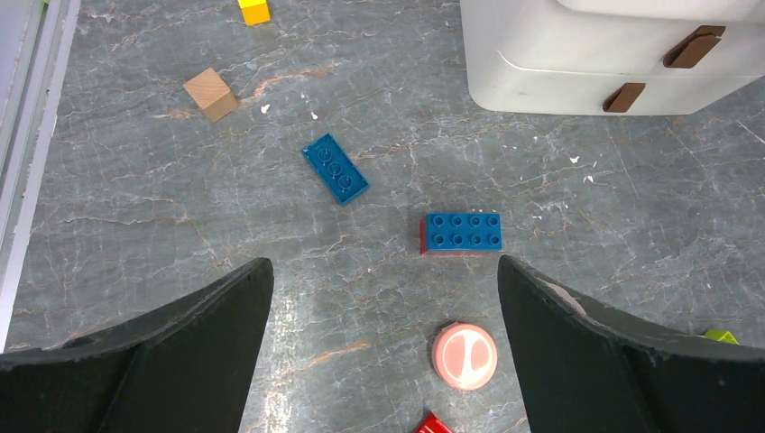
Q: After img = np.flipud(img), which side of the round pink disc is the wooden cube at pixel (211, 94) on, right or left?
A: left
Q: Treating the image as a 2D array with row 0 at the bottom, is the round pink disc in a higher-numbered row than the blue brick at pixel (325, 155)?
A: no
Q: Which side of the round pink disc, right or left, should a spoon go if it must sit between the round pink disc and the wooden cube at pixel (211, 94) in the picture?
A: left
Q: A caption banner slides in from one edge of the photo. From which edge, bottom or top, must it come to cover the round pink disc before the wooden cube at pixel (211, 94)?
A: bottom
